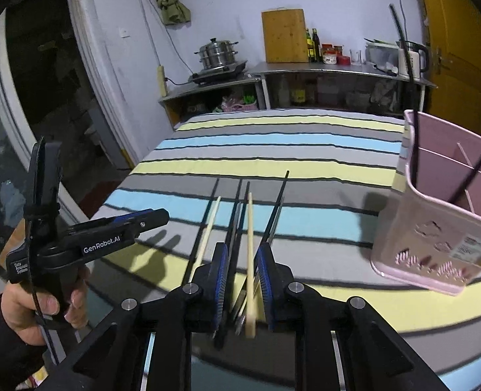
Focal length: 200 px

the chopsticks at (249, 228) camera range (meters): 0.25
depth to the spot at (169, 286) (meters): 0.21
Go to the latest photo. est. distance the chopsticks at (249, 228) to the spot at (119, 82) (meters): 1.26
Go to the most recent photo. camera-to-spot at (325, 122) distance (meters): 0.42
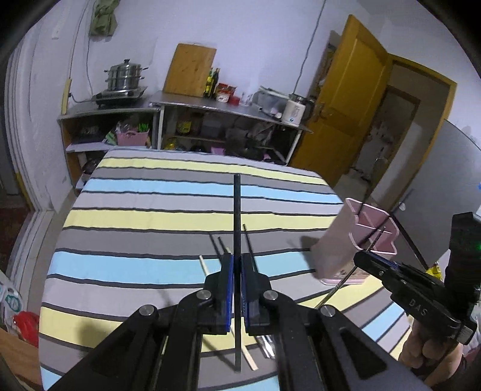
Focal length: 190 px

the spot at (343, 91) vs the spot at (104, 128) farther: spot at (343, 91)
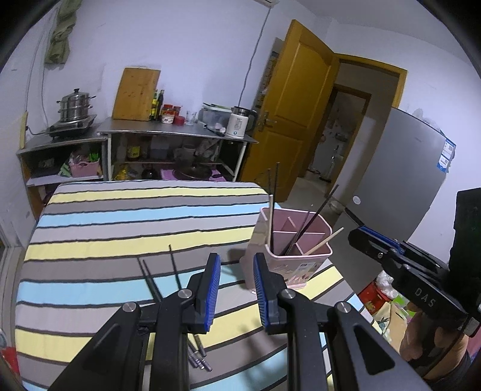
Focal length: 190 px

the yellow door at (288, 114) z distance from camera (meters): 1.51
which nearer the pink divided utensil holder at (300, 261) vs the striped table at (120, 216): pink divided utensil holder
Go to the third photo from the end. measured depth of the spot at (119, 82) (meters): 0.94
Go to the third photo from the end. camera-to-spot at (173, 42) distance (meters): 1.25
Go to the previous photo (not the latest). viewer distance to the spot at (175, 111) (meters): 1.20
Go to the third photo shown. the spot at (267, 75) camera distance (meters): 1.50
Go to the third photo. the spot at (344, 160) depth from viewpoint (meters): 2.62
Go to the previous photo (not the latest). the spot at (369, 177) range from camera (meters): 3.15
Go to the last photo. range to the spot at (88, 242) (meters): 0.29
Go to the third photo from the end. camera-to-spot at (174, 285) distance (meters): 0.21
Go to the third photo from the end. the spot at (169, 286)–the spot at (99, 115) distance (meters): 1.92
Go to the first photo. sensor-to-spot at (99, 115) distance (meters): 1.43
